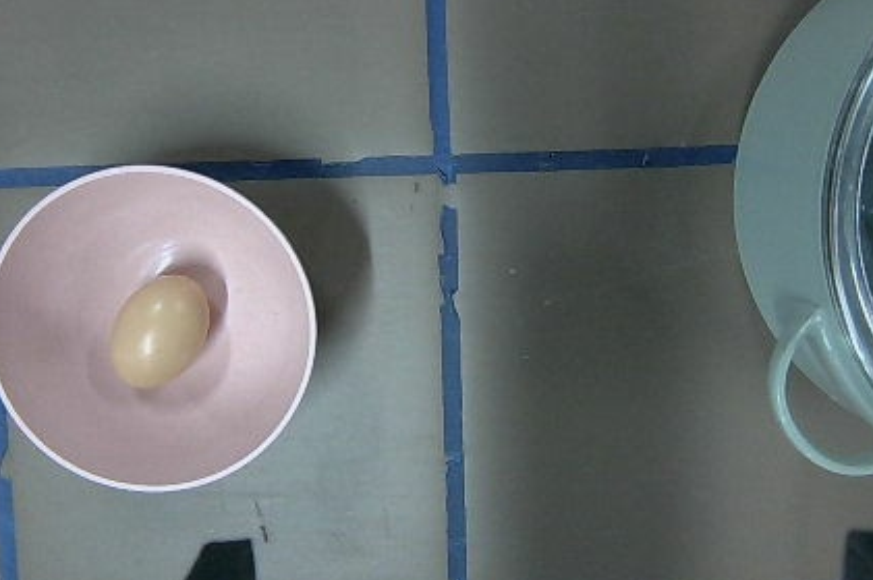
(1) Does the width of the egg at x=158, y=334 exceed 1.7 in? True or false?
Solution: True.
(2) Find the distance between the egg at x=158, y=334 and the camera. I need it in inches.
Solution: 18.3 in.
